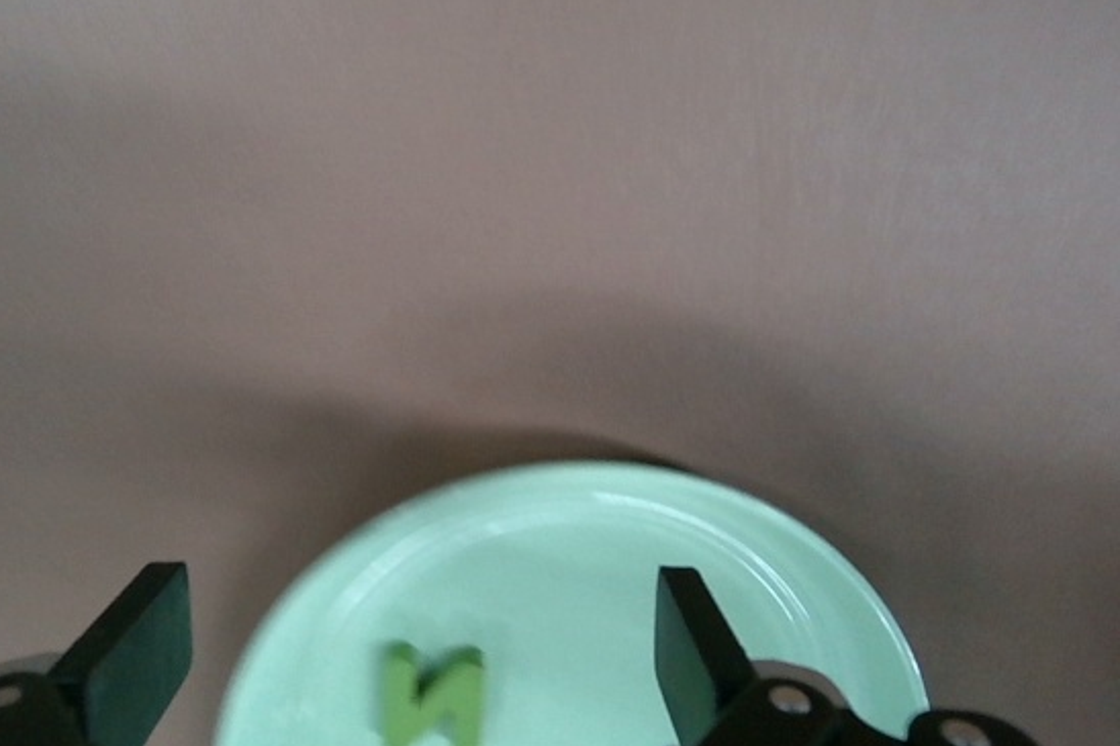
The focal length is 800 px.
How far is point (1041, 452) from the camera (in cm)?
22.7
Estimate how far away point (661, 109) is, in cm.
20.5
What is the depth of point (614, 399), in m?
0.221
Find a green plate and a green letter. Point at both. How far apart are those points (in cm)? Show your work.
Green plate: pixel (528, 563), depth ≈ 22.6 cm
Green letter: pixel (417, 702), depth ≈ 22.7 cm
Difference across the image ≈ 5.2 cm
Depth difference = 22.7 − 22.6 = 0.1 cm
Distance = √(difference across the image² + depth difference²) = √(5.2² + 0.1²) = 5.2 cm
